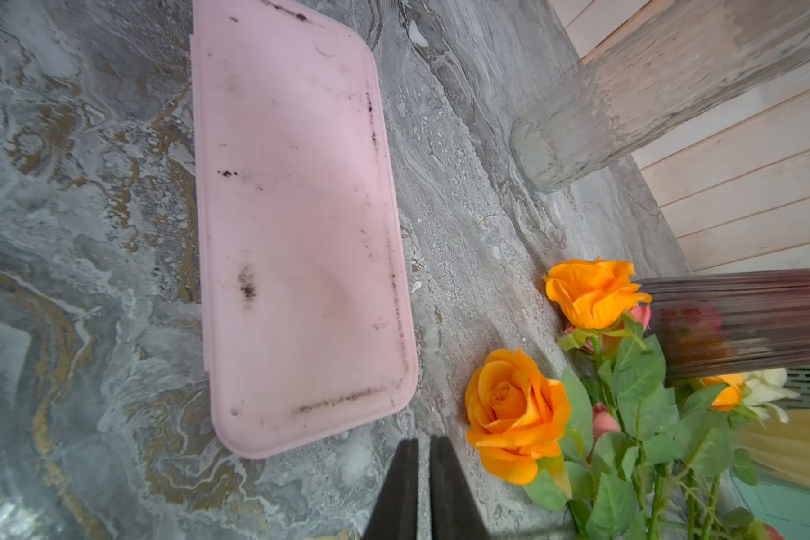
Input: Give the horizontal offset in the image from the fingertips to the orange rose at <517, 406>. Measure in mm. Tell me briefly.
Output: Something like 54 mm to the right.
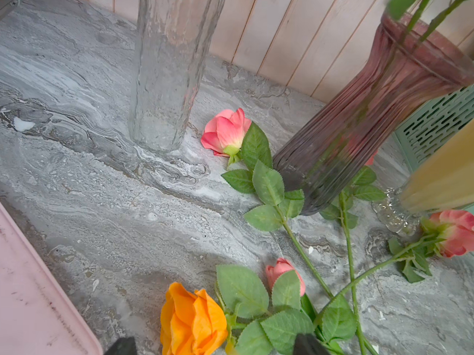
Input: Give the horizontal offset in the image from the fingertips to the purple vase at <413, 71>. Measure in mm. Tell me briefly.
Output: Something like 163 mm to the right.
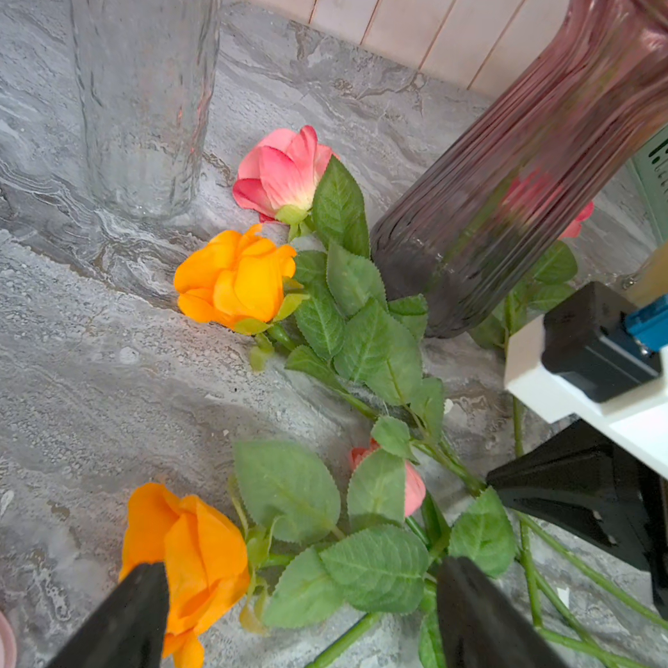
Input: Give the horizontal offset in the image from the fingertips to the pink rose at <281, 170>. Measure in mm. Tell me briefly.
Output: Something like 14 mm to the left.
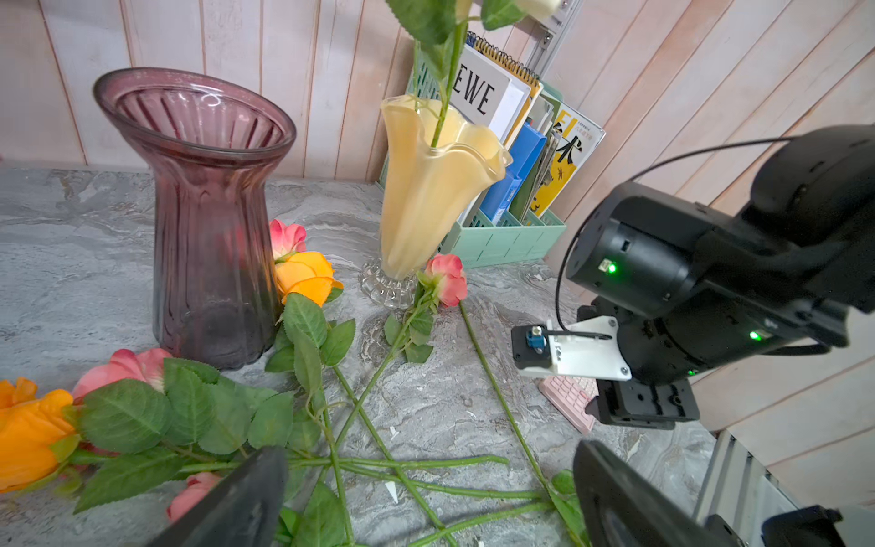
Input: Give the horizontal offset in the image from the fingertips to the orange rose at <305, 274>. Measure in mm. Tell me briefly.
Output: Something like 124 mm to the left.
